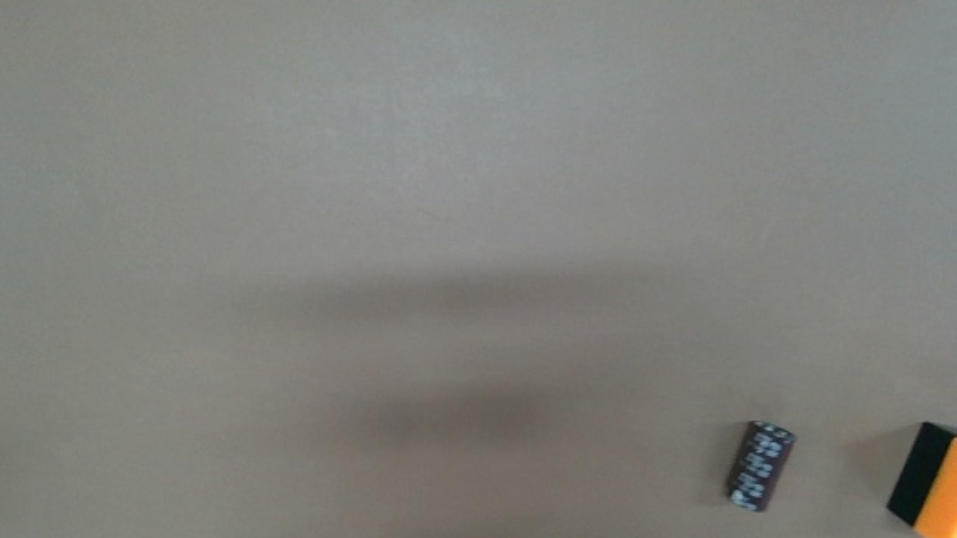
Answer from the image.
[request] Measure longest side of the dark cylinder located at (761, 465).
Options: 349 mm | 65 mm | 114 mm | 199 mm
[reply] 65 mm
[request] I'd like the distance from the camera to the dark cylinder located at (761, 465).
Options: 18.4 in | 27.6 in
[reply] 18.4 in
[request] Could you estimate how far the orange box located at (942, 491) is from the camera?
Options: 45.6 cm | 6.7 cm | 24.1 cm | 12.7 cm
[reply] 45.6 cm
